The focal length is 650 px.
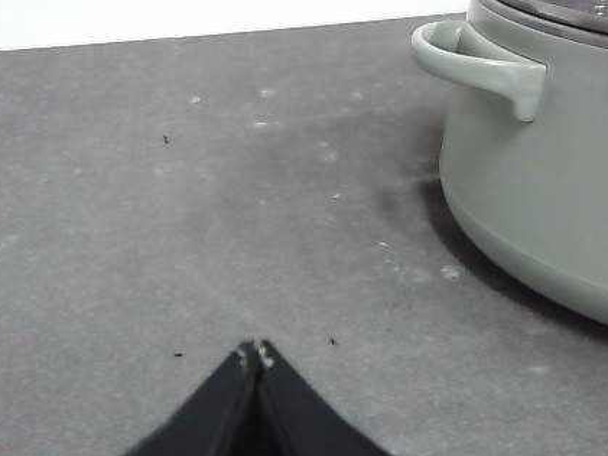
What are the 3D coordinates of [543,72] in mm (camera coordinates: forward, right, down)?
(272, 96, -62)

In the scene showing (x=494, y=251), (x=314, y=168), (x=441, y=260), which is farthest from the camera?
(x=314, y=168)

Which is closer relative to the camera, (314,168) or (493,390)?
(493,390)

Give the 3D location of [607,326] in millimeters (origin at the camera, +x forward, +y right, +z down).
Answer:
(318, 140, 46)

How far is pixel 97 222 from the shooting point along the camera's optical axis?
40.3 centimetres

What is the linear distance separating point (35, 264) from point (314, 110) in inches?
10.97

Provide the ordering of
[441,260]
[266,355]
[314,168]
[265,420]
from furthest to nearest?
[314,168], [441,260], [266,355], [265,420]

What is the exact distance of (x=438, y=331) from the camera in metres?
0.317

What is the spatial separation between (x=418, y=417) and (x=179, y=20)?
23.95 inches

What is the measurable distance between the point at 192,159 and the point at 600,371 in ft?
0.989

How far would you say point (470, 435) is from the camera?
26.6cm

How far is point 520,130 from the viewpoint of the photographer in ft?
0.950

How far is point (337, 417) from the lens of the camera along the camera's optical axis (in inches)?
3.78

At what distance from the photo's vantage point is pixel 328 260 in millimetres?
367

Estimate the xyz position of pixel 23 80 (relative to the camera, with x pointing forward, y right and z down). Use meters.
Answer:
(0.641, -0.280, -0.149)

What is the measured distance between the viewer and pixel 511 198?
12.01 inches

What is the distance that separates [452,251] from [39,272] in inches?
9.12

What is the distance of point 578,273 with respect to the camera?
0.290m

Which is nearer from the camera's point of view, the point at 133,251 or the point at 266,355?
the point at 266,355

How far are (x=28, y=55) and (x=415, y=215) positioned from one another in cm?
51.5

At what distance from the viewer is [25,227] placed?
39.8 cm

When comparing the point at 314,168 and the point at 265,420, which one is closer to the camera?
the point at 265,420

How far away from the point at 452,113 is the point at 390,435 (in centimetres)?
17.3
